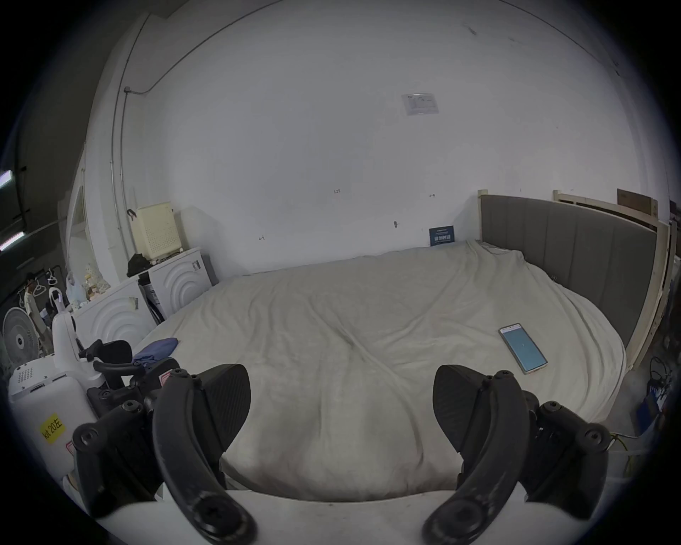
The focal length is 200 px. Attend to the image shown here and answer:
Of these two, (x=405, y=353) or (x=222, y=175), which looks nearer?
(x=405, y=353)

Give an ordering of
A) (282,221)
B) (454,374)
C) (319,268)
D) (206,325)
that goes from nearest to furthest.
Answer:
(454,374), (206,325), (319,268), (282,221)

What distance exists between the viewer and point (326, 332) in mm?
612

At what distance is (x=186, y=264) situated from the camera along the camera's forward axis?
4.225 feet

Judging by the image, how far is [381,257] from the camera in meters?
1.19

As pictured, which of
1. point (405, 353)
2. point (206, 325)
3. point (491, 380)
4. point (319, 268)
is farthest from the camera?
point (319, 268)

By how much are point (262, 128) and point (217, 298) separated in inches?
47.99

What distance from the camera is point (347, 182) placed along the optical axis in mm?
1218

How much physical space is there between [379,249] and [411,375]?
1022 millimetres

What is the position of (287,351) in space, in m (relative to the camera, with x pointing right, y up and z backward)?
(-0.156, -0.234, -0.559)

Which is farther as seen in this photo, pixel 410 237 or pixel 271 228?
pixel 271 228

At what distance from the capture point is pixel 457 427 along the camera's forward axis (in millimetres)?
65

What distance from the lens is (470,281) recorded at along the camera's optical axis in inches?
26.13

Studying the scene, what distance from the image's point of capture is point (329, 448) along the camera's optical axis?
0.27m

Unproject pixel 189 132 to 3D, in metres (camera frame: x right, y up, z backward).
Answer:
(-1.371, 1.272, -1.191)

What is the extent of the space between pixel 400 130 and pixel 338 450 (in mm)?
1492

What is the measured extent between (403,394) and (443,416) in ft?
1.11

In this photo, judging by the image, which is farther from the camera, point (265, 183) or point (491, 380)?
point (265, 183)

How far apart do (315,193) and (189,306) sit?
1.12 m

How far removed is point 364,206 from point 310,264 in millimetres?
534

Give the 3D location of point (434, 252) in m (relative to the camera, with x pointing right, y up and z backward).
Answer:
(0.548, 0.118, -1.087)

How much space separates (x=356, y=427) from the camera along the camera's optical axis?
309 millimetres

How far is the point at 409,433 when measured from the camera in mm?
272
